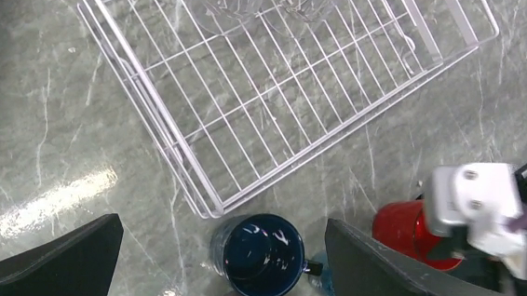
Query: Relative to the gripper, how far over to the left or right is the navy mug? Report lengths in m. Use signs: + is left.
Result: -0.026
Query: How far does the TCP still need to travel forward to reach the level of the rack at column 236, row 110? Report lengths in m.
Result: 0.286
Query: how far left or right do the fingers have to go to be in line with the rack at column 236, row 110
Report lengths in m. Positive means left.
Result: -0.002
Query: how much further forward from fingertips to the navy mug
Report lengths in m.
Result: 0.133
